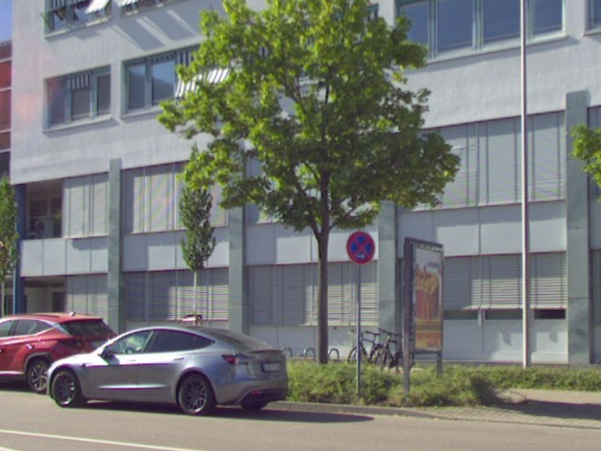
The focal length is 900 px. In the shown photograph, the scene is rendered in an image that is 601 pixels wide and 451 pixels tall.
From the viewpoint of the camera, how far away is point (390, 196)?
660 inches

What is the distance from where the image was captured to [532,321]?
23194 millimetres

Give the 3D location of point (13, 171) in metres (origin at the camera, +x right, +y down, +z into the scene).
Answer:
(-11.05, -1.98, 34.80)

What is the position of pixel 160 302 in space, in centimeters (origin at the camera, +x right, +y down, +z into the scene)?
(-473, 256, 3032)

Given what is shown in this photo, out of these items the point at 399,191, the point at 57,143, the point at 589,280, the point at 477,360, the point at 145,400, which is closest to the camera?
the point at 145,400

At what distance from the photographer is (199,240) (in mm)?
24718

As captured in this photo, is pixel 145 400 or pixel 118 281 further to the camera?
pixel 118 281

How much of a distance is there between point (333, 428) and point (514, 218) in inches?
480

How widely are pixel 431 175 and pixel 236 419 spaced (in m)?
5.47

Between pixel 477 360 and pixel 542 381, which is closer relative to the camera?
pixel 542 381

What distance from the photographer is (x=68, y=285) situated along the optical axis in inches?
1456

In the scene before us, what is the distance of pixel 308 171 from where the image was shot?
17.9 metres

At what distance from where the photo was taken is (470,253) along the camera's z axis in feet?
78.9

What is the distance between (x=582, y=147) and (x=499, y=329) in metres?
6.63

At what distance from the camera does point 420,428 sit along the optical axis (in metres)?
13.0

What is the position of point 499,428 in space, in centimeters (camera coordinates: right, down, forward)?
(294, 292, 1309)

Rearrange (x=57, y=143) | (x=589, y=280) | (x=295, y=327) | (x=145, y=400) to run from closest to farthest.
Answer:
(x=145, y=400) → (x=589, y=280) → (x=295, y=327) → (x=57, y=143)

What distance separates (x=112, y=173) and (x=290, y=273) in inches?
326

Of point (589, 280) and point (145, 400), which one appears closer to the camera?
point (145, 400)

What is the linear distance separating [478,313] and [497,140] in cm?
451

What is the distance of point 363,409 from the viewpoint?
50.0 ft

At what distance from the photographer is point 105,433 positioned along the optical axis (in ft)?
38.4

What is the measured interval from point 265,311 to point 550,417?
48.0 ft
